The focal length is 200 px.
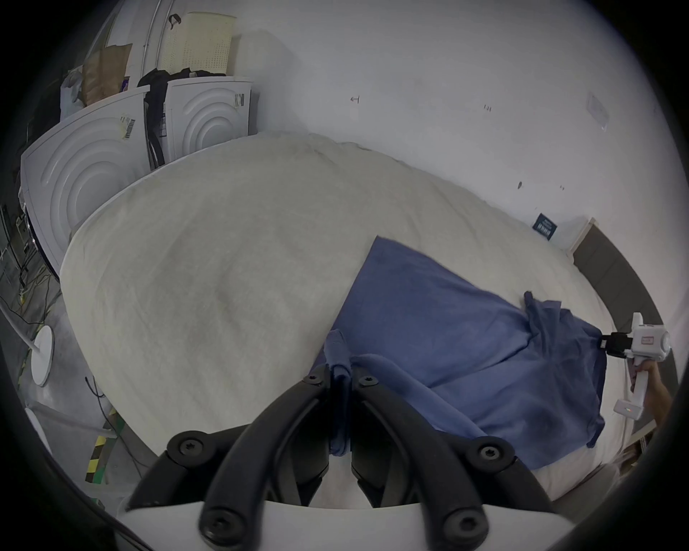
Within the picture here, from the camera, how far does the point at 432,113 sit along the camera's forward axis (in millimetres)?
719

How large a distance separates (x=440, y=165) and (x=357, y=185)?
2.307 ft

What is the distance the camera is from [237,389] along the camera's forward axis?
0.485 ft

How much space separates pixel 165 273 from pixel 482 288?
1.618ft

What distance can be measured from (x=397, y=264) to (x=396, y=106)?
3.125 ft

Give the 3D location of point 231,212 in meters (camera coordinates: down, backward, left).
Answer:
(-0.111, -0.309, 0.197)

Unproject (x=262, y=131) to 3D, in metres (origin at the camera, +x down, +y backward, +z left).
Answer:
(-0.929, -1.023, 0.522)

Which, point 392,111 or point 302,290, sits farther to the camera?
point 392,111

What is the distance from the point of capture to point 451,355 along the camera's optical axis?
0.208 m

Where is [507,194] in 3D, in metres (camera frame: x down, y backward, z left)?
(-0.445, -0.815, -0.881)

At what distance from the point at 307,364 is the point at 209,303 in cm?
12.9

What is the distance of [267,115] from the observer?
94.4 cm

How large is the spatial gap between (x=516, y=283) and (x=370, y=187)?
42.1cm

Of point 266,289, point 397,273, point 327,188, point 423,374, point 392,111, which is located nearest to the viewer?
point 423,374

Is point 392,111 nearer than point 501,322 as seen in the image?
No

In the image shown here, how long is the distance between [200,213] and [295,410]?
0.368m

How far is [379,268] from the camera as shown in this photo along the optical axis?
0.280 meters

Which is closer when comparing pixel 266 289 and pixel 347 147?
pixel 266 289

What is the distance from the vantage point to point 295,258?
26.6 cm

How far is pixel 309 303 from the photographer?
22.5cm

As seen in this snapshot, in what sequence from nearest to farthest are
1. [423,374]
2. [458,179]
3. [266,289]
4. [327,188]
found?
[423,374]
[266,289]
[327,188]
[458,179]

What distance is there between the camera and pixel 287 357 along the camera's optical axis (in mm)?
180

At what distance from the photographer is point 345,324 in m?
0.214
